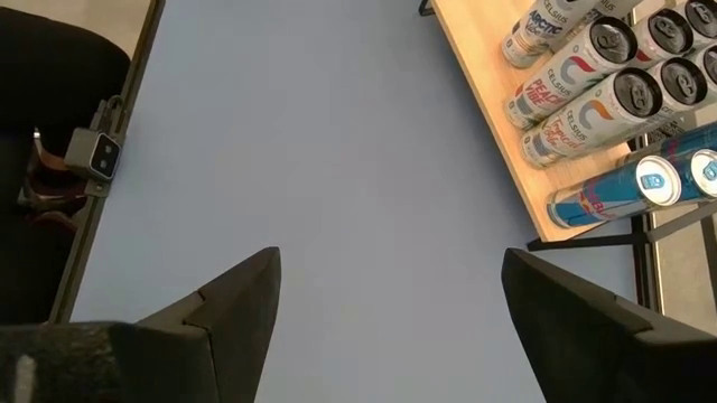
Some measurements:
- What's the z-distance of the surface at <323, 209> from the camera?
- It's about 45.6 cm away.
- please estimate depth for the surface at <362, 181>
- The surface at <362, 181> sits about 47.4 cm away.
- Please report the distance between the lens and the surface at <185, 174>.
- It's roughly 43.3 cm from the lens.
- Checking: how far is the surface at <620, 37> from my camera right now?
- 35.9 cm, roughly.
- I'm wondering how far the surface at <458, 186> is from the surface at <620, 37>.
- About 23.7 cm.
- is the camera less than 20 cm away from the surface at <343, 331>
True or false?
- False
